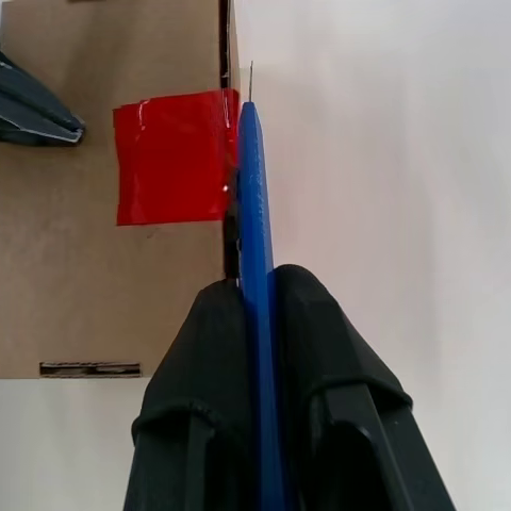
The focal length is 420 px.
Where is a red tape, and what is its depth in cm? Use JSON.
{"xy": [176, 141], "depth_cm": 13.1}
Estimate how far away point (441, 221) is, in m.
0.185
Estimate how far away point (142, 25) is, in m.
0.141
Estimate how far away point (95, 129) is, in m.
0.138
